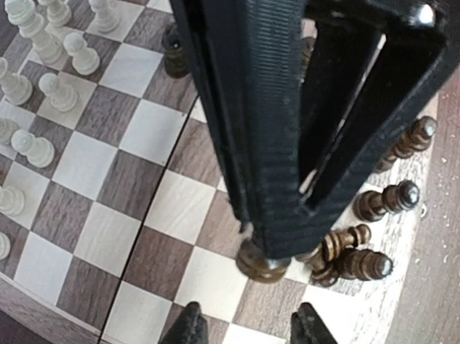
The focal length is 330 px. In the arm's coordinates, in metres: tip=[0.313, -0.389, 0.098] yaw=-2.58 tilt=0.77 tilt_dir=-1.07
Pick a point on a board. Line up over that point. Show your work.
Board: at (123, 237)
Where the gripper would land: (242, 296)
Offset right in the image ≈ -0.059 m
Offset up in the image ≈ 0.028 m
Image right, in the arm's axes = (cos(yaw), sin(yaw)) = (cos(-2.58), sin(-2.58)) = (-0.846, -0.533)
Image up, in the arm's axes = (-sin(yaw), cos(yaw)) = (0.533, -0.846)
Move = offset right · image right + offset up · image up = -0.059 · (-0.846, -0.533) + 0.028 · (0.533, -0.846) = (0.065, 0.008) m
Target = tip + move = (0.313, -0.389) + (0.065, 0.008) = (0.378, -0.381) m
Distance to move = √(0.065² + 0.008²) = 0.065 m
Lined up before the move (within 0.02 m)? 0.065 ≥ 0.02, so no
